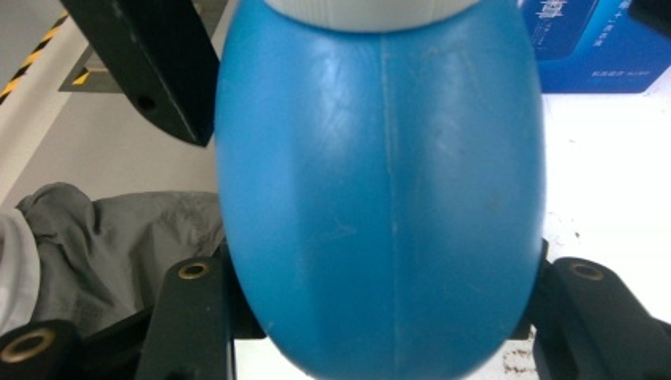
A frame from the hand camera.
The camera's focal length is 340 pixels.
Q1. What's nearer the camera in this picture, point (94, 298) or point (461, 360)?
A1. Point (461, 360)

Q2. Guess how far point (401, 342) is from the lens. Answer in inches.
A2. 2.5in

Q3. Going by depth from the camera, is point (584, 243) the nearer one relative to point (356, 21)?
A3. No

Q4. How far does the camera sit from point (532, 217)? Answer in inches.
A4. 2.4in

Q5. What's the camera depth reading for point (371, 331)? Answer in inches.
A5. 2.4in

